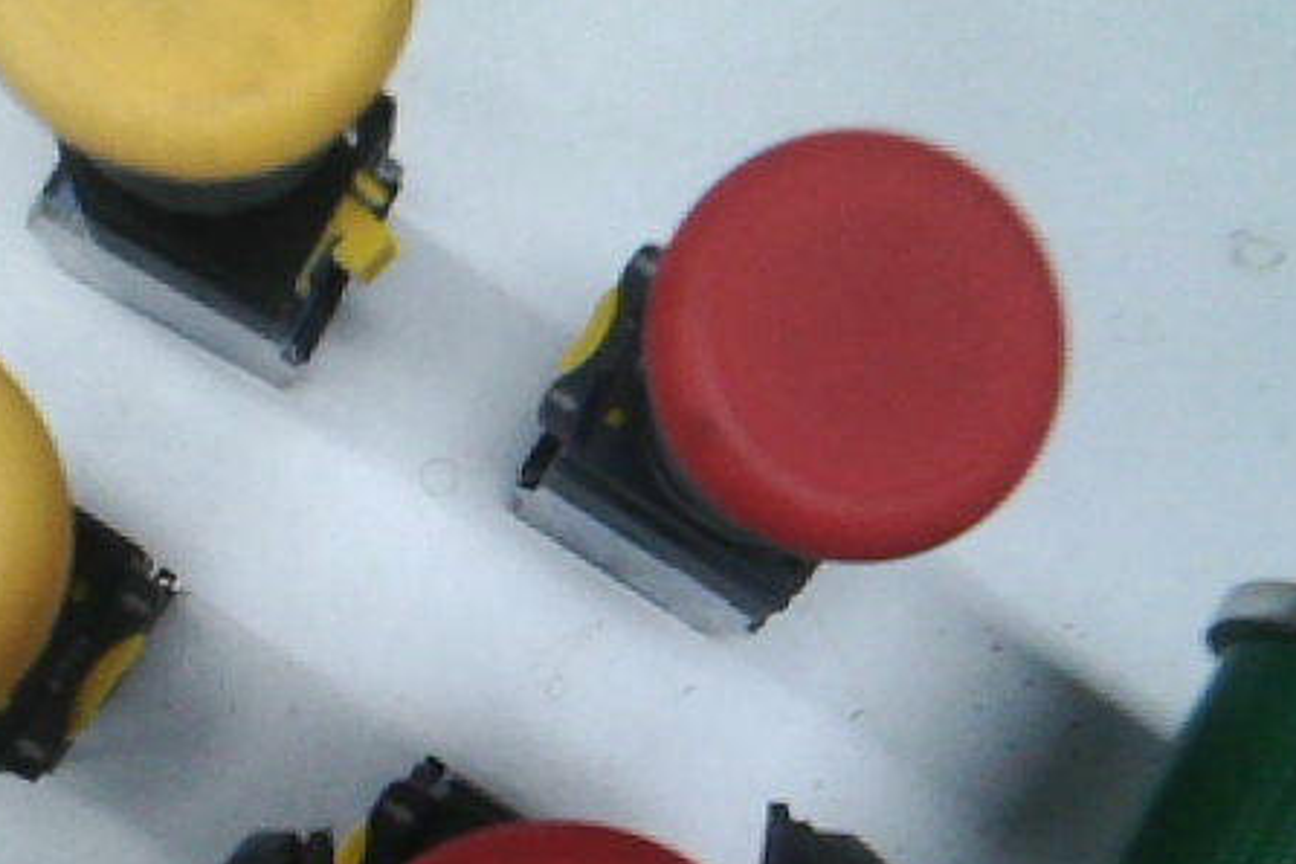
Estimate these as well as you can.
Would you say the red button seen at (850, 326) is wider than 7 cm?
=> No.
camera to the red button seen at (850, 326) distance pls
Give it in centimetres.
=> 12.5
